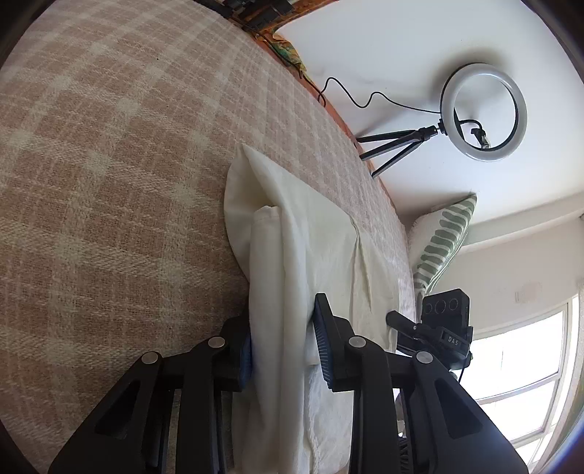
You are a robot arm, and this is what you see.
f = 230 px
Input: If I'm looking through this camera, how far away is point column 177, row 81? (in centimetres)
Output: roughly 10.6 cm
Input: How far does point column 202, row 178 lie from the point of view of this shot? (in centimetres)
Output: roughly 11.3 cm
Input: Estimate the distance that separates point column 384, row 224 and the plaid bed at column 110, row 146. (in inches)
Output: roughly 19.6 in
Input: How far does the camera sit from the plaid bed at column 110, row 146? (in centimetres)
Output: roughly 7.1 cm
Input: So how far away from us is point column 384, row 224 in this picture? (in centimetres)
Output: roughly 46.9 cm
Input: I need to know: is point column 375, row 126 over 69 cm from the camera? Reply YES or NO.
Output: NO
